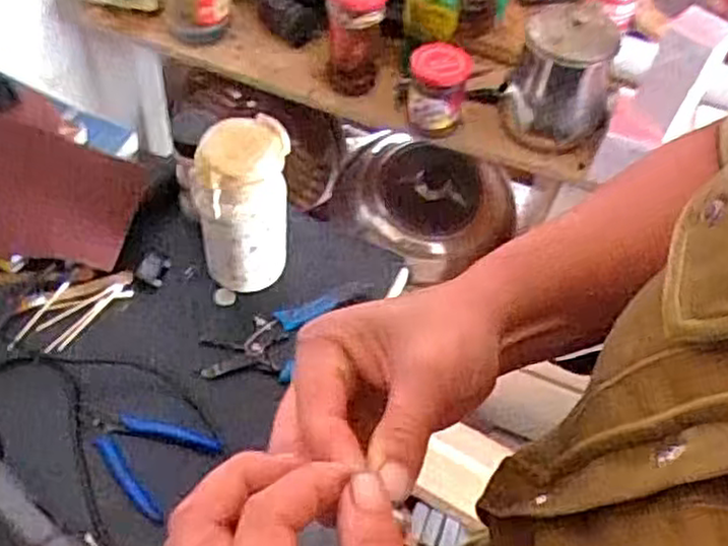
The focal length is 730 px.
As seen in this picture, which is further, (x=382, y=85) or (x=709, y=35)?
(x=382, y=85)

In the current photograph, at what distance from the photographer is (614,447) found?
0.25m

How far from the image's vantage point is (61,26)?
113.5cm

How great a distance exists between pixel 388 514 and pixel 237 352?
1.616 feet

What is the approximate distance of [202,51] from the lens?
1.03 m

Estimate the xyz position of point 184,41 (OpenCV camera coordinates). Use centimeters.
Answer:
(-25.4, -32.7, 102.7)

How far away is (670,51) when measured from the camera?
88.6cm

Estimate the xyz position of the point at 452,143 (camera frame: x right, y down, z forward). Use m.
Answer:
(0.114, -0.167, 0.950)

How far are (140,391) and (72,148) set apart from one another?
30.8 cm

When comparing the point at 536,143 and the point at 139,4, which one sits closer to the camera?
the point at 536,143

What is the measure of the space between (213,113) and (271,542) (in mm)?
1487

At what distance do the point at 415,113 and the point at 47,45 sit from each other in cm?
64.0

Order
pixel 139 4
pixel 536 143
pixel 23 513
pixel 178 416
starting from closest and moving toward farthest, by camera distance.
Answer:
pixel 23 513 → pixel 178 416 → pixel 536 143 → pixel 139 4

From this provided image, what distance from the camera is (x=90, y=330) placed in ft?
2.31

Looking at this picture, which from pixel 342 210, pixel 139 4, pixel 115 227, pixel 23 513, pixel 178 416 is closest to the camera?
pixel 23 513

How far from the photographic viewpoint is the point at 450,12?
96.2 centimetres

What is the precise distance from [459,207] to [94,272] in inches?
29.60

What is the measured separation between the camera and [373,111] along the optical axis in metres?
1.04

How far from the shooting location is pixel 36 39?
1.16m

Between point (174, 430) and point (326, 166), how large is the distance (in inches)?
40.13

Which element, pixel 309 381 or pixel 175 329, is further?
pixel 175 329

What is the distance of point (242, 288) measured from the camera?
2.468 feet

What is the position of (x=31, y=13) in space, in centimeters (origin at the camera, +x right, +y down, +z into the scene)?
(-51.2, -40.0, 111.6)
